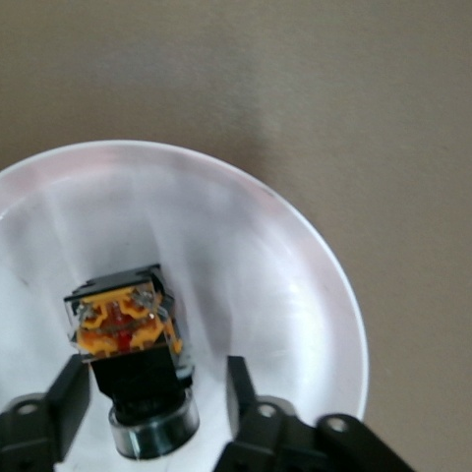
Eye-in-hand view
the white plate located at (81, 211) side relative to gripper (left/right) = left
